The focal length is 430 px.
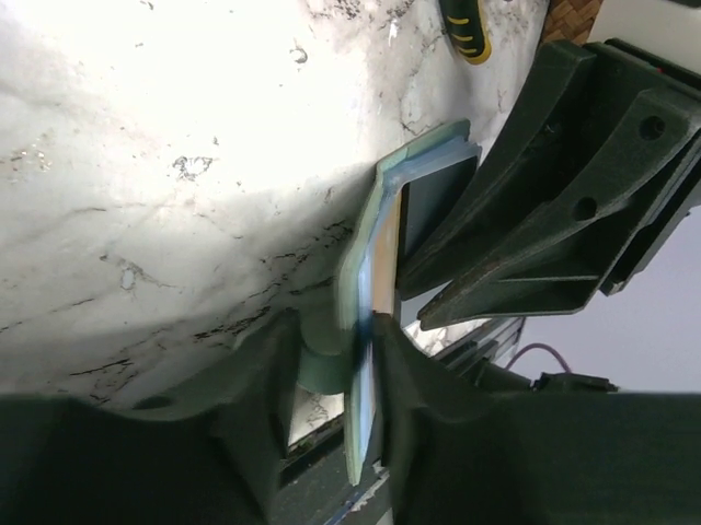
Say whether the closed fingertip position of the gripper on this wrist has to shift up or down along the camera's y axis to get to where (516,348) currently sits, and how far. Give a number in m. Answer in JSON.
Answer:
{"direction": "down", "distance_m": 0.126}

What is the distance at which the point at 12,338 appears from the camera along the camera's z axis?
8.2 centimetres

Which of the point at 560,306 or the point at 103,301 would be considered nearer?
the point at 103,301

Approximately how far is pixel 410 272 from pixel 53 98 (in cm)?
15.2

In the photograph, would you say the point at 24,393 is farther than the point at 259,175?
No

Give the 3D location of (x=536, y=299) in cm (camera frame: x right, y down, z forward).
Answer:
(8.6, 1.5, 20.3)

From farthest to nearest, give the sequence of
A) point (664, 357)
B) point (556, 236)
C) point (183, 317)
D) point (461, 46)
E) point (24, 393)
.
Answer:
point (664, 357), point (461, 46), point (556, 236), point (183, 317), point (24, 393)

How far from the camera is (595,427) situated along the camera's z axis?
32 mm

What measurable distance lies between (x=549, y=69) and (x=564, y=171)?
46 mm

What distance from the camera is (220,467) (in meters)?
0.070

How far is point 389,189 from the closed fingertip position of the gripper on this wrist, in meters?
0.057

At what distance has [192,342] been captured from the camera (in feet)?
0.398

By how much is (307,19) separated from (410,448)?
11.2 centimetres

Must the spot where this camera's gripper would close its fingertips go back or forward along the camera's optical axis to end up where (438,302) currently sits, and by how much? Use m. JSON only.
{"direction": "forward", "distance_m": 0.035}

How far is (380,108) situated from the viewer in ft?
0.537

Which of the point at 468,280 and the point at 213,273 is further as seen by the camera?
the point at 468,280

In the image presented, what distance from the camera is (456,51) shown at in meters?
0.203

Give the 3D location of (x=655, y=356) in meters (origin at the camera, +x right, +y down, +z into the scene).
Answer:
(0.468, 0.137, 0.658)

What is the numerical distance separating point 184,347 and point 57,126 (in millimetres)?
65

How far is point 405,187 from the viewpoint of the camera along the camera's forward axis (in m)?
0.180

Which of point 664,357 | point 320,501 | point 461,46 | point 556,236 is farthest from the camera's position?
point 664,357

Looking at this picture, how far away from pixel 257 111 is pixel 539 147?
0.123m

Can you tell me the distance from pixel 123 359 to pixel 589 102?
189 millimetres

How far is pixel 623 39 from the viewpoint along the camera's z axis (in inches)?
6.62

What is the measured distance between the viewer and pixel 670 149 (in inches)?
5.34

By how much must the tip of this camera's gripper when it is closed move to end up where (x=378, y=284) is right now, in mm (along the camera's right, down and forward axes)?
(16, -12, 13)

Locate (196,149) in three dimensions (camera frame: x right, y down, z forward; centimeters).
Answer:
(-3.8, -2.8, 10.2)
